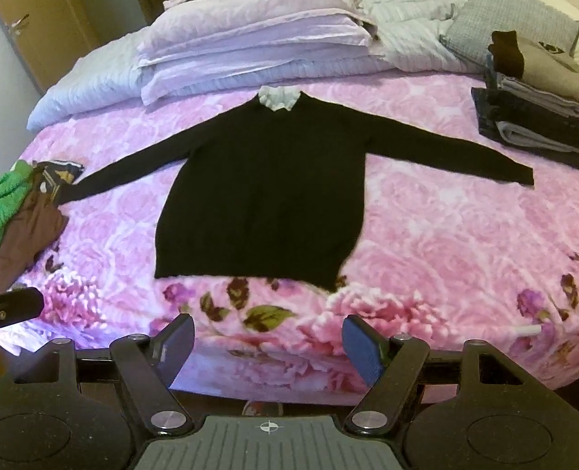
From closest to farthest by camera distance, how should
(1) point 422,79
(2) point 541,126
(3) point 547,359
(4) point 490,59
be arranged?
(3) point 547,359 → (2) point 541,126 → (4) point 490,59 → (1) point 422,79

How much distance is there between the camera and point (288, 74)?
953mm

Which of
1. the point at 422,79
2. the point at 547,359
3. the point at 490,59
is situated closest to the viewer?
the point at 547,359

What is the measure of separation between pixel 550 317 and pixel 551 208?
264 mm

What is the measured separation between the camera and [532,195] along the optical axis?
24.05 inches

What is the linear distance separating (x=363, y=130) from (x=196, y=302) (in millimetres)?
554

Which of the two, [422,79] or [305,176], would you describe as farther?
[422,79]

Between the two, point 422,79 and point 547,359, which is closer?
point 547,359

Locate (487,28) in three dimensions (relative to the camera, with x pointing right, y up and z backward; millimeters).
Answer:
(614, 625, -773)

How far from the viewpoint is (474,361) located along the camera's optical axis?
0.077 m

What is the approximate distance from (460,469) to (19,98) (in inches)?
96.48

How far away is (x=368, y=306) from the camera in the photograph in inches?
20.73

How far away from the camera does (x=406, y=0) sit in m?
1.120

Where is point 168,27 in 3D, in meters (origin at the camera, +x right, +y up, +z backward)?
(-0.363, 0.653, -0.880)

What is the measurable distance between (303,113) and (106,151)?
0.606 m

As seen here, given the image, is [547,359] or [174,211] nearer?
[547,359]

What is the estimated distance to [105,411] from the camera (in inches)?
2.15

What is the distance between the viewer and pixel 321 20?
2.675ft

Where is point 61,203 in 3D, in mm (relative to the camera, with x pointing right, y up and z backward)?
(-637, 92, -808)

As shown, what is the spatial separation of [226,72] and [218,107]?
117 mm

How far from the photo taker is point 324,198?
678mm

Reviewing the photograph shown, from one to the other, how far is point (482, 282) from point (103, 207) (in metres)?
0.850

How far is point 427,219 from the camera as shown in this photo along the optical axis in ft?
2.026
